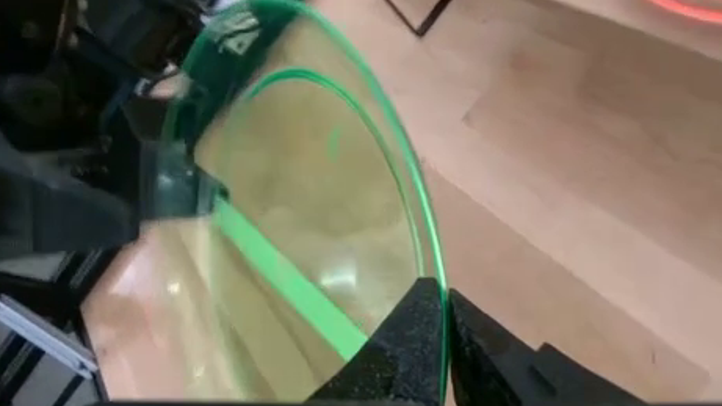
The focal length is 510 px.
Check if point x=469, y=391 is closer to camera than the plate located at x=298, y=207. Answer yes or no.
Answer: Yes
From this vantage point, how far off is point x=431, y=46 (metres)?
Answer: 0.472 metres
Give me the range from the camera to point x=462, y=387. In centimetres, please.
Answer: 8.5 centimetres
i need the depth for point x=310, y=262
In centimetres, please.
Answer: 16.7 centimetres
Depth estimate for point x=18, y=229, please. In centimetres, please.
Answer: 17.5 centimetres
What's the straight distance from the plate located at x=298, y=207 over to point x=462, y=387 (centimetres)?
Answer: 9.8 centimetres
